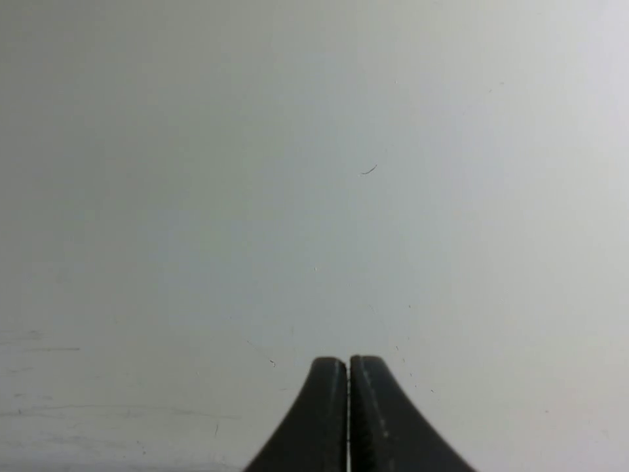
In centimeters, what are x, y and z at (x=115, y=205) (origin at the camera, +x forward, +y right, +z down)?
(88.8, -29.3, -4.5)

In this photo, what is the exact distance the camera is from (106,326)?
0.929m

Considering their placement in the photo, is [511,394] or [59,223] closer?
[511,394]

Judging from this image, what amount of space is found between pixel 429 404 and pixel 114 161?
0.570 m

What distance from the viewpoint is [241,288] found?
0.871 m

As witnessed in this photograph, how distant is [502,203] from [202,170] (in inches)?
16.43

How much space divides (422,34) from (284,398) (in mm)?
554

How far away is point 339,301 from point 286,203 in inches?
6.22

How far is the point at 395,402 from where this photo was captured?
3.74 inches

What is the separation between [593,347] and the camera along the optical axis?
760 mm

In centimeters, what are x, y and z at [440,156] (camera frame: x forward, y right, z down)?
(78.8, 16.7, -10.6)

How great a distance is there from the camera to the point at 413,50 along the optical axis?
78.8 centimetres

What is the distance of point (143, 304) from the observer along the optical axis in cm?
90.9

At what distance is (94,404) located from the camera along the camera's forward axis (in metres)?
0.960

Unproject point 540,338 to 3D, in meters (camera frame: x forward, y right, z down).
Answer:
(0.776, 0.297, 0.135)

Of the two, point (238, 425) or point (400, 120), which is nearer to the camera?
point (400, 120)

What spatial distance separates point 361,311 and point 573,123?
0.370 m

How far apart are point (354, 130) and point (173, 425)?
1.773 feet

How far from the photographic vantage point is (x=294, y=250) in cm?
84.3

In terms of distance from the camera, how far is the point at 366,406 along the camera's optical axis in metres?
0.094

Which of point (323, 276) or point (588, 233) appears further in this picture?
point (323, 276)
